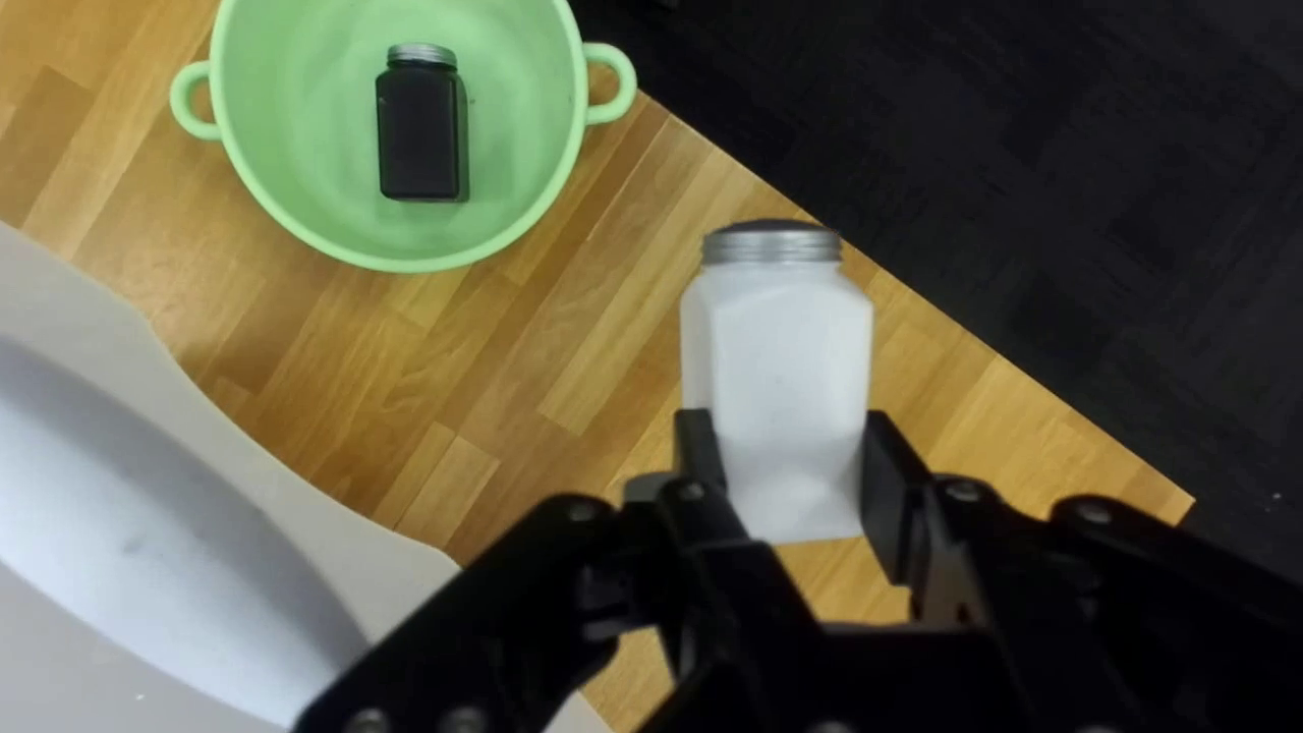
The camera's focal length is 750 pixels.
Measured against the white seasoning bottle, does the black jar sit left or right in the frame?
left

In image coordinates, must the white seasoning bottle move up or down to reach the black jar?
up

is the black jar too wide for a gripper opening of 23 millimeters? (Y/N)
Y

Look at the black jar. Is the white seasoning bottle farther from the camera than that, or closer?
closer

